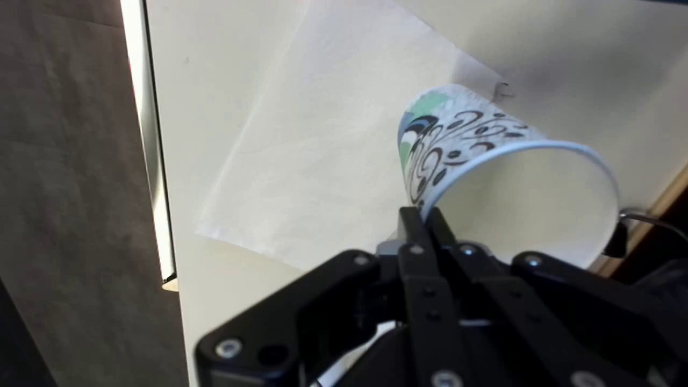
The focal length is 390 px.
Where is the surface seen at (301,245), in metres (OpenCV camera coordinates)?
(-0.049, 0.055, 0.430)

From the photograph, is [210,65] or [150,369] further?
[150,369]

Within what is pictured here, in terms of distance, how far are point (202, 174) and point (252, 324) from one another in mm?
305

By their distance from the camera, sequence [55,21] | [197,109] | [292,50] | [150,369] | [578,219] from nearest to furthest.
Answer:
[578,219]
[292,50]
[197,109]
[55,21]
[150,369]

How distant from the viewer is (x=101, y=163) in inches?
54.23

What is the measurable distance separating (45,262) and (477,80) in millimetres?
2001

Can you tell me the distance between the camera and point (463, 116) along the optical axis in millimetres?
184

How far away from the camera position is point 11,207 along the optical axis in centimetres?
151.1

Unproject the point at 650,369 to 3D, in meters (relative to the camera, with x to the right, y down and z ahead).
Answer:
(0.070, 0.040, 0.092)

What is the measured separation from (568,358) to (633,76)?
0.323m

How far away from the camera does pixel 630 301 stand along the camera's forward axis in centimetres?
10.1

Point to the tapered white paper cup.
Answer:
(510, 183)

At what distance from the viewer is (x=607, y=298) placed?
102 millimetres

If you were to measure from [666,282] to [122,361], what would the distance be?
2519 millimetres

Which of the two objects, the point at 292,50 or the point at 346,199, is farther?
the point at 346,199

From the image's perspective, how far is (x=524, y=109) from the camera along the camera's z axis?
32.7 cm

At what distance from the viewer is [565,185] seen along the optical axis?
176 millimetres

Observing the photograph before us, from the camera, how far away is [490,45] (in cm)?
29.6
